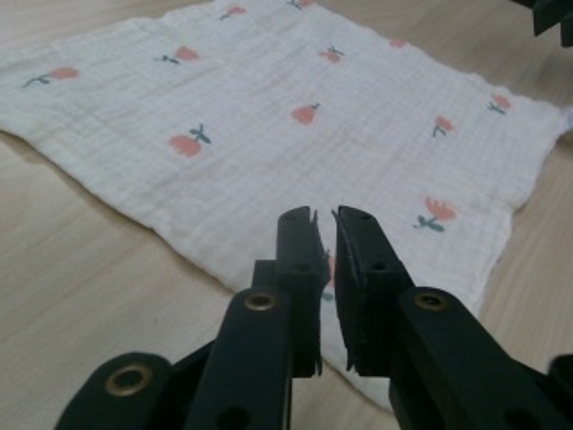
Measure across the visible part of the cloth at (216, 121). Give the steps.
True span ≈ 29.4 cm
Edge pixels: (41, 45), (503, 245)
Apparent span = √((503 − 41)² + (245 − 45)²) = 503 px
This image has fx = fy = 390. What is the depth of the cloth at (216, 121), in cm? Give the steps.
Depth = focal length × true span ÷ apparent span = 390 × 29.4 ÷ 503 = 22.8 cm
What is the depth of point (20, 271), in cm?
14.6
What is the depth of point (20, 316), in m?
0.136
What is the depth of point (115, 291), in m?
0.148
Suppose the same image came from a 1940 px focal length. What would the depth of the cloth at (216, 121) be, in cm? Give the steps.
Depth = focal length × true span ÷ apparent span = 1940 × 29.4 ÷ 503 = 113.4 cm
